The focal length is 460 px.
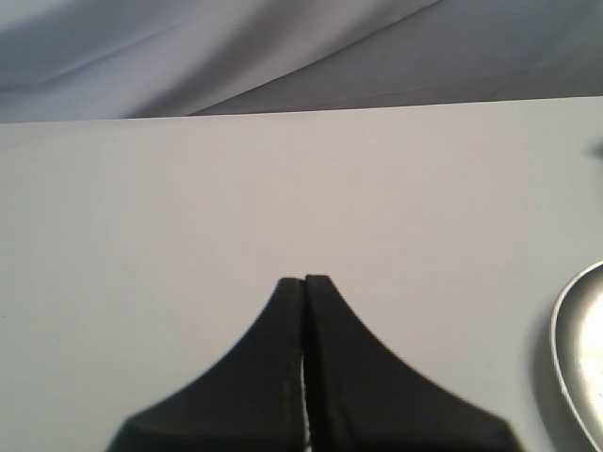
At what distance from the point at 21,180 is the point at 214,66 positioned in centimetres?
56.7

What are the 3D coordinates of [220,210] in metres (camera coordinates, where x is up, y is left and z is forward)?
(-0.006, 0.083, 0.485)

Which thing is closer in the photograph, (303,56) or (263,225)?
(263,225)

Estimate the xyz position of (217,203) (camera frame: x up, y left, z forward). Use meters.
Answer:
(0.001, 0.088, 0.496)

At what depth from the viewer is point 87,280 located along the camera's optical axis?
0.411 meters

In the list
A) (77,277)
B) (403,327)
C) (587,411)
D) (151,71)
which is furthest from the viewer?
(151,71)

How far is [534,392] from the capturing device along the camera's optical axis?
29.0 cm

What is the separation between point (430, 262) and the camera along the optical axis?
0.396 m

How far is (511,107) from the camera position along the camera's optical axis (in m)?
0.643

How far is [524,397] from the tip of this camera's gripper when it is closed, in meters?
0.233

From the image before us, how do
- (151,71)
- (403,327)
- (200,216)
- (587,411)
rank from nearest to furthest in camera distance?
(587,411), (403,327), (200,216), (151,71)

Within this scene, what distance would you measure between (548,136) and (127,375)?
52.5cm

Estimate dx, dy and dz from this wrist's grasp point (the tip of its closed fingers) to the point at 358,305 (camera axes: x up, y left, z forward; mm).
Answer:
(-47, -44, 241)

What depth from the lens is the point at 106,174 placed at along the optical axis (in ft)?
1.862

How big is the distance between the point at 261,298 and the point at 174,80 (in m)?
0.793

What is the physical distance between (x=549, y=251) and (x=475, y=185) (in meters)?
0.115

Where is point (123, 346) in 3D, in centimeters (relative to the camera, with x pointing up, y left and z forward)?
(-10.5, 13.0, 34.6)

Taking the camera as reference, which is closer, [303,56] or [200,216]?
[200,216]

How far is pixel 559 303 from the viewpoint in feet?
1.057

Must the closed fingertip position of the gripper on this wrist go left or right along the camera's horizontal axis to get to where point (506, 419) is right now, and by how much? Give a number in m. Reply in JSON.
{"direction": "right", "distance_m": 0.121}

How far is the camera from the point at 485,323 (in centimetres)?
33.7

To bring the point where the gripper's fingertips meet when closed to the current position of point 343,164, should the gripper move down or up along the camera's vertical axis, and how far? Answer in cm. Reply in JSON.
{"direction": "up", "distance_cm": 8.0}

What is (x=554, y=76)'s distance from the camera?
1087 millimetres

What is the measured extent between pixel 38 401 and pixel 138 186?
27.2 cm

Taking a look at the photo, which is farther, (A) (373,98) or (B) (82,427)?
(A) (373,98)

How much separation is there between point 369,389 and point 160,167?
0.546m

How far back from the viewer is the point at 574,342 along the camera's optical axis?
30.5cm
